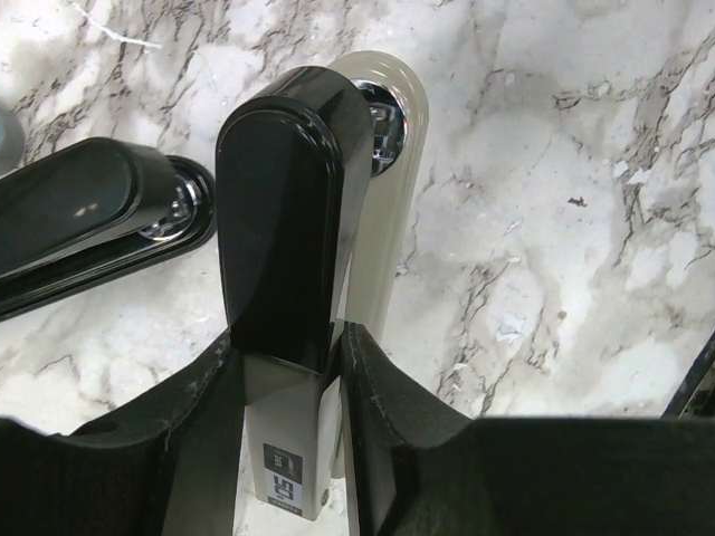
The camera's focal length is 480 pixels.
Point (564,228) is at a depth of 0.233m.
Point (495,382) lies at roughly 0.229m from the camera.
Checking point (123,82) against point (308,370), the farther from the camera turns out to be point (123,82).
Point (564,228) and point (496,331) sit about 0.058m from each other.
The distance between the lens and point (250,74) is 0.209m.
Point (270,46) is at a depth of 0.210m.
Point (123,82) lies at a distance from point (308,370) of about 0.160m.
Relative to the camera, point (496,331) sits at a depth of 0.229m.
